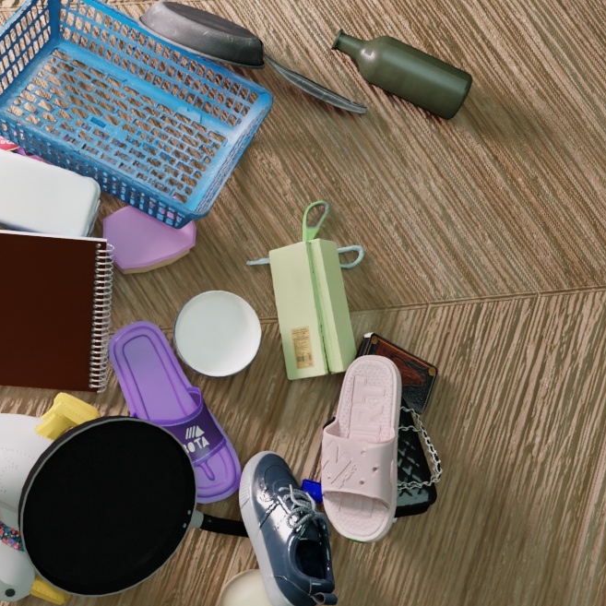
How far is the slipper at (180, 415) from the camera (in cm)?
111.6
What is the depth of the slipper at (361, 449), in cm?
105.9
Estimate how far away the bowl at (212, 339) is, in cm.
115.0
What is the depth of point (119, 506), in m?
1.037
